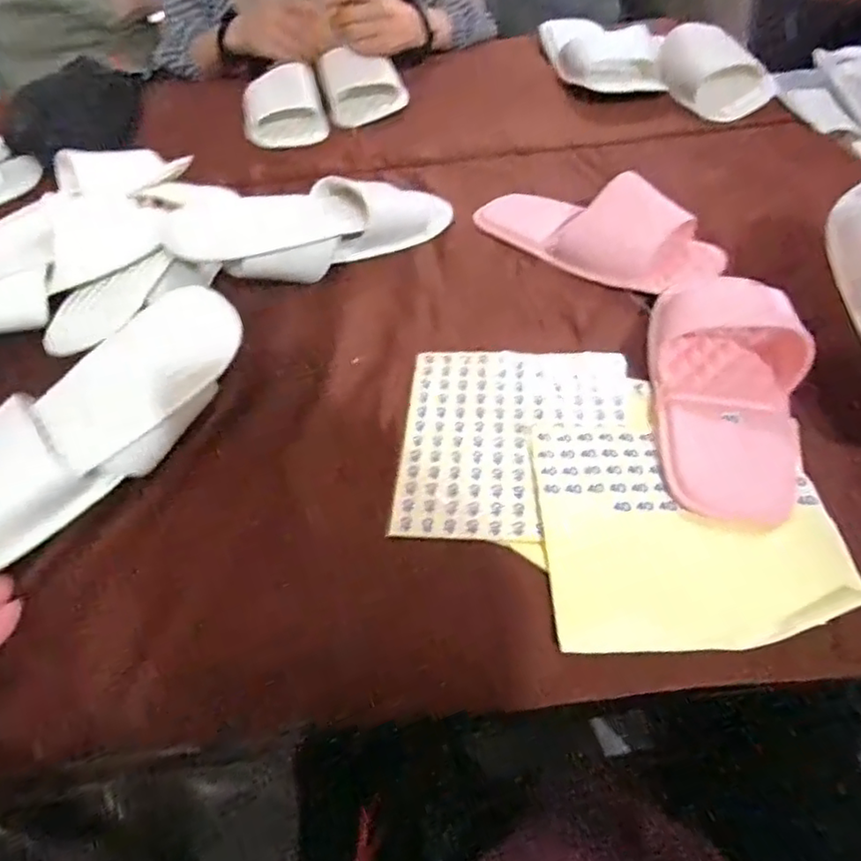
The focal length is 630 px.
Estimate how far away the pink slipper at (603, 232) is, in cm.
56.8
